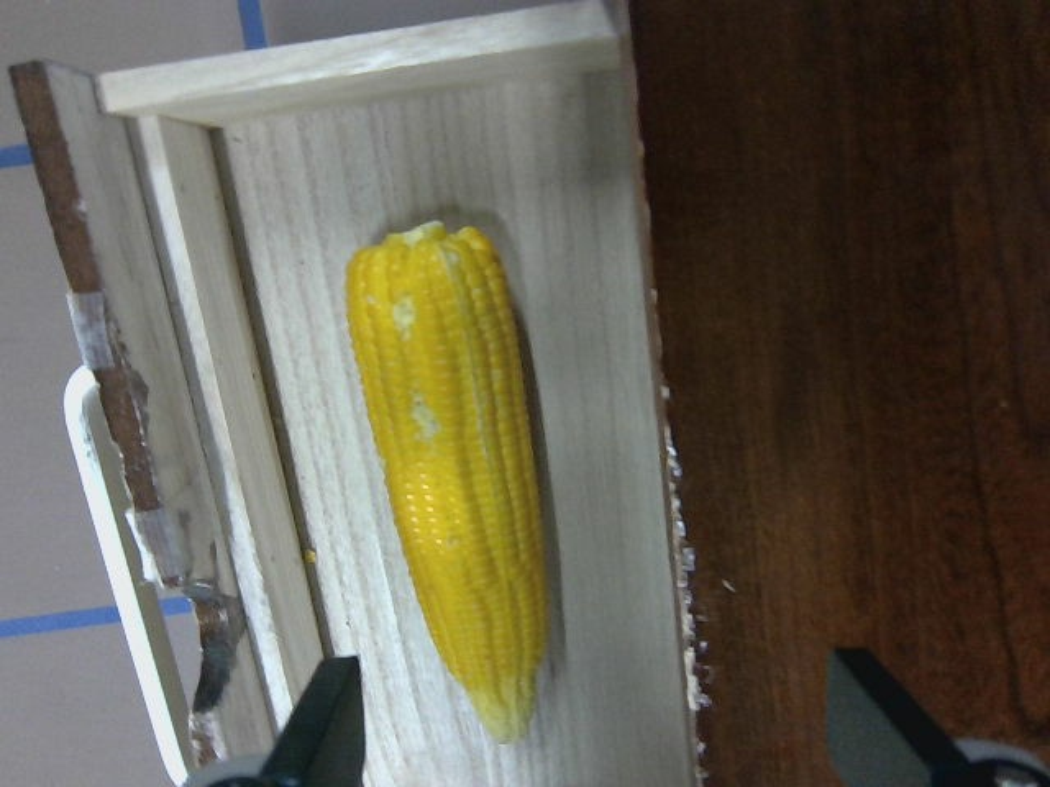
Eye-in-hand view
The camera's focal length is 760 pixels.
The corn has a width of 4.8 cm.
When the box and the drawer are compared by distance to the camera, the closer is the box.
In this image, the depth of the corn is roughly 23.5 cm.
